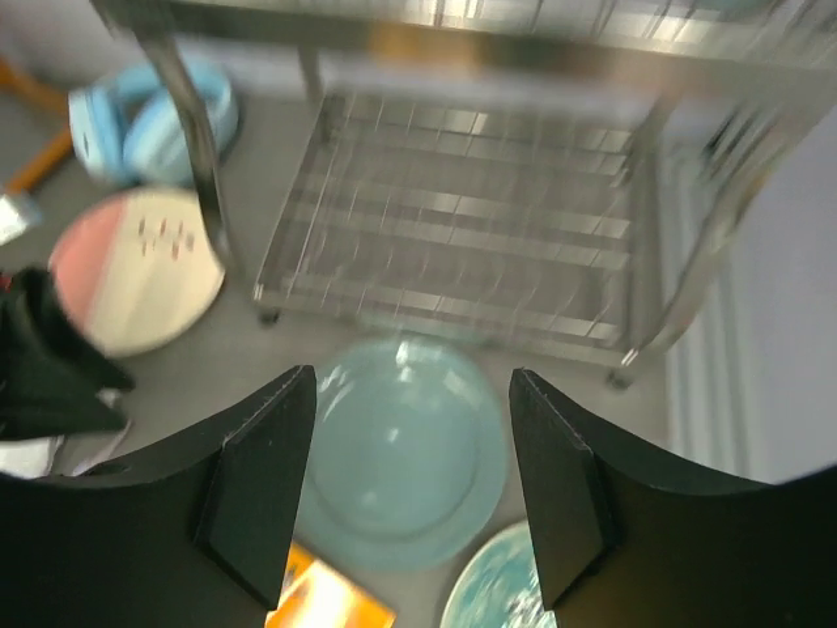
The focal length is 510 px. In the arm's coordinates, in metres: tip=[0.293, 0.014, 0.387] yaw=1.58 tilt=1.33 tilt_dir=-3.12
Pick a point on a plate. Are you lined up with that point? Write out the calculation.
Plate: pixel (406, 474)
Where the gripper would land, going straight down: (430, 507)
Gap right in the image ≈ -0.023 m
Gap up in the image ≈ 0.030 m
Image right, in the arm's axes = (cos(yaw), sin(yaw)) = (cos(1.58), sin(1.58)) = (-0.009, 1.000)
Image up, in the arm's axes = (-sin(yaw), cos(yaw)) = (-1.000, -0.009)
Move = gap right · image right + gap up · image up = -0.023 · (-0.009, 1.000) + 0.030 · (-1.000, -0.009) = (-0.030, -0.023) m
Goal = tip + move = (0.293, 0.014) + (-0.030, -0.023) = (0.263, -0.009) m
Length of the move = √((-0.030)² + (-0.023)²) = 0.038 m
Lined up (within 0.02 m)? 0.038 ≥ 0.02, so no
